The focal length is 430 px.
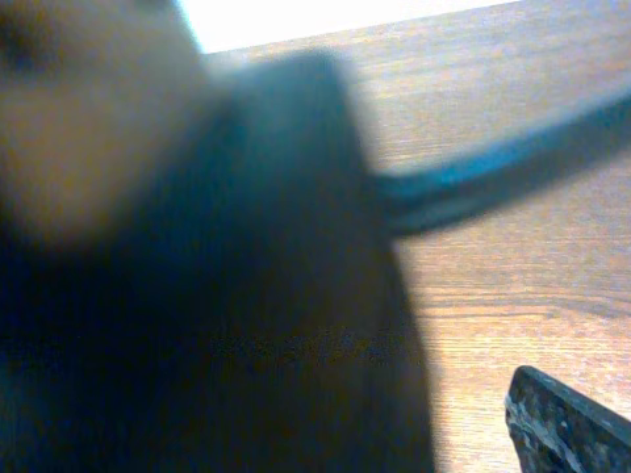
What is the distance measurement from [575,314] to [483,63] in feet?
1.02

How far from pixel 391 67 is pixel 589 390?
408 millimetres

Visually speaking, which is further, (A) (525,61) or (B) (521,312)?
(A) (525,61)

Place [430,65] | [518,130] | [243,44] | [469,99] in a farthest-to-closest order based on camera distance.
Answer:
[243,44] > [430,65] > [469,99] > [518,130]

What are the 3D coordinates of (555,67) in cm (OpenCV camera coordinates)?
(26.8, -18.9, 47.4)

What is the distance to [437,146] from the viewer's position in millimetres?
457

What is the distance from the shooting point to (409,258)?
1.315 ft

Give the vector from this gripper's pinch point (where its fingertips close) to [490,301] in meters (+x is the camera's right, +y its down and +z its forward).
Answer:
(0.150, 0.021, 0.268)

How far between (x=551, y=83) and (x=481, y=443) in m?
0.38

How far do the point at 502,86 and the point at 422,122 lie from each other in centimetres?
9.9

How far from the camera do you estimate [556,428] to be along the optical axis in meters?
0.08

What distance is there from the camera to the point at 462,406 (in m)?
0.33

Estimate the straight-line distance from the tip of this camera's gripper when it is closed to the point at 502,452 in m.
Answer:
0.28

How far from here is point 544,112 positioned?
1.465 feet

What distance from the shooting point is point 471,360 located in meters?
0.34

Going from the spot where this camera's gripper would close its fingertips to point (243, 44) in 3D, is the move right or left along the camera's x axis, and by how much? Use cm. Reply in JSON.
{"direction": "left", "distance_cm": 10.5}

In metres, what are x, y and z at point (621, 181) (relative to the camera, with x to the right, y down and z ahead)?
(0.279, -0.050, 0.389)

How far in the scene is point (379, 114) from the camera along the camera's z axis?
0.50 meters

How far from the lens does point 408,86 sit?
0.51 metres

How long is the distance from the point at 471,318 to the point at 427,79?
298 millimetres

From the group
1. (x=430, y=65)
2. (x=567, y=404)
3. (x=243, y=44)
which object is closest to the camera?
(x=567, y=404)

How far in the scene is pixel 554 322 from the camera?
13.49 inches

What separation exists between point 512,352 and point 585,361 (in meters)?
0.05

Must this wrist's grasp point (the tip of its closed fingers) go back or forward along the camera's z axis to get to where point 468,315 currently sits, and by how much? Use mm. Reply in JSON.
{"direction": "forward", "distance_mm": 266}

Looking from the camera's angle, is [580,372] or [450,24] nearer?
[580,372]

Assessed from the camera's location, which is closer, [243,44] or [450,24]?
[450,24]

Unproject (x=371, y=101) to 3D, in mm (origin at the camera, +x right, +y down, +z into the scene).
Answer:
(67, -162, 513)
